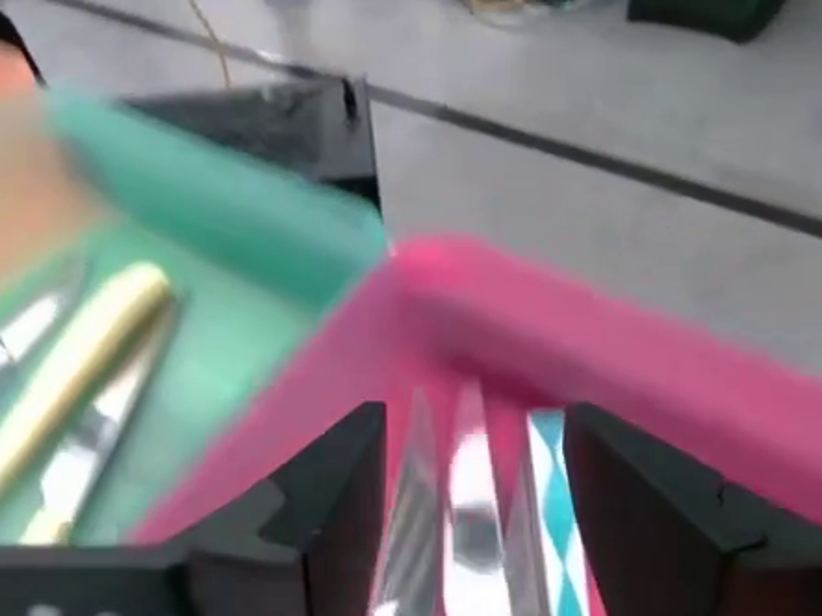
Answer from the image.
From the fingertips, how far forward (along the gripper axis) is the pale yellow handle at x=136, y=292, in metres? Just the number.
0.148
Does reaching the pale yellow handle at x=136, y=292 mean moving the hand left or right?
left
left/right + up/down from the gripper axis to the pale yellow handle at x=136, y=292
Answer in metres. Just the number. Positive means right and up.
-0.133, -0.020
